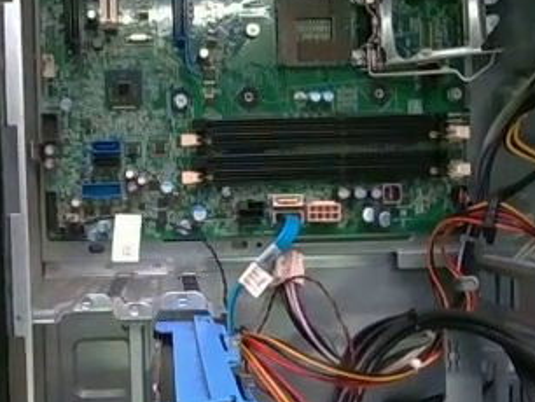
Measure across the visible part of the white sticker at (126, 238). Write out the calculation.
True size ≈ 2.4 cm
Endpoints: (125, 260), (128, 213)
Size in pixels = √((128 - 125)² + (260 - 213)²) = 47 px
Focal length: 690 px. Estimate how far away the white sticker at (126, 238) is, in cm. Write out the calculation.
Distance = focal length · true size / size in pixels = 690 · 2.4 / 47 = 35.2 cm
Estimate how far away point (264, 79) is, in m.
0.398
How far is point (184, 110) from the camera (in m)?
0.399
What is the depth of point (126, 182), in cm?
39.4
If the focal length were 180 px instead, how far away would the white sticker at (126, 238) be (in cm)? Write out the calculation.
Distance = focal length · true size / size in pixels = 180 · 2.4 / 47 = 9.2 cm
